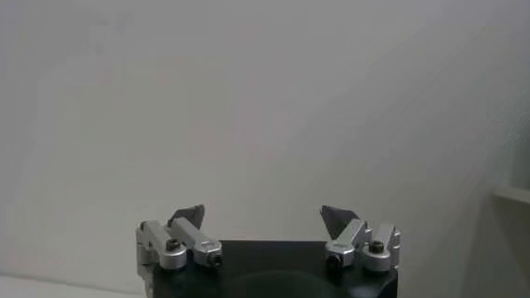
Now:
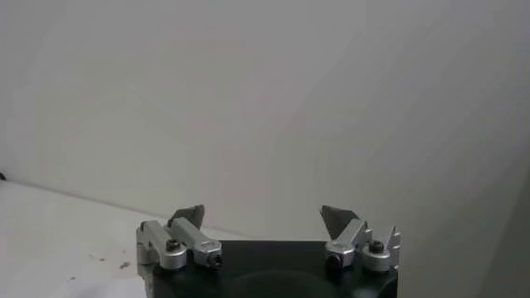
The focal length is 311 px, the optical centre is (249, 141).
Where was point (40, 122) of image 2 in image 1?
[15, 209]
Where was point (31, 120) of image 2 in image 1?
[6, 208]
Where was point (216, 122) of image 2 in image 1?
[186, 199]
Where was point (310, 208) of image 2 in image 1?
hidden
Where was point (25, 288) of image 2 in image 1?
out of view
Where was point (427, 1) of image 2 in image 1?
[365, 80]
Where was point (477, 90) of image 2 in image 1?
[419, 154]
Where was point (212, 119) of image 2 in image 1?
[182, 196]
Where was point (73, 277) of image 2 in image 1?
out of view
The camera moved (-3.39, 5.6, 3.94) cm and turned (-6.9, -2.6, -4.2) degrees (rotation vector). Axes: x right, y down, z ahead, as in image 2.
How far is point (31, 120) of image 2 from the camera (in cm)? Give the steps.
Same point in image 1: (6, 208)
Lens distortion: small
Corrected for the turn = (6, 208) rotated by (6.9, 2.6, 4.2) degrees = (29, 152)
Disparity in y = 152 - 120 = 32 px
Pixels from centre = 152 - 141 = 11 px
Depth = (focal length * move down - pixels from centre * move ahead) / disparity = (311 * 5.6 - 11 * 3.94) / 32 = (1741.6 - 43.34) / 32 = 1698.26 / 32 = 53.1 cm
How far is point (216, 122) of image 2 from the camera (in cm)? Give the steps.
Same point in image 1: (186, 199)
Lens distortion: small
Corrected for the turn = (186, 199) rotated by (6.9, 2.6, 4.2) degrees = (199, 156)
Disparity in y = 156 - 122 = 34 px
Pixels from centre = 156 - 141 = 15 px
Depth = (focal length * move down - pixels from centre * move ahead) / disparity = (311 * 5.6 - 15 * 3.94) / 34 = (1741.6 - 59.1) / 34 = 1682.5 / 34 = 49.5 cm
